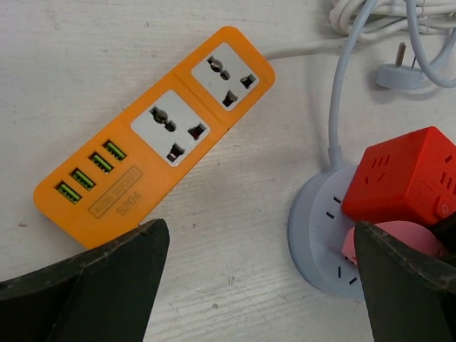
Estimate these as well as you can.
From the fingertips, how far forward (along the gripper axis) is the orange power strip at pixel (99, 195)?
around 1.1 in
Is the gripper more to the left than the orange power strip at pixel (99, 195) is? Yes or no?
no
